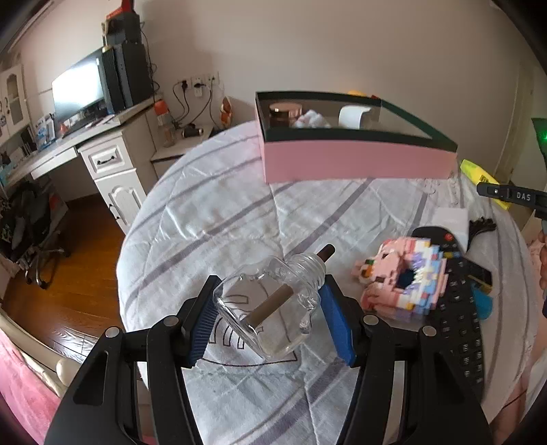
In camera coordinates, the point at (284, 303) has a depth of 0.10 m.
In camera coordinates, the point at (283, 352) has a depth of 0.09 m.
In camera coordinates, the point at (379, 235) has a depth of 0.16 m.
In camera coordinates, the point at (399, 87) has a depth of 1.05 m.
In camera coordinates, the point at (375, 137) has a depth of 0.19 m.
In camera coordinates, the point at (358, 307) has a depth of 0.08 m.
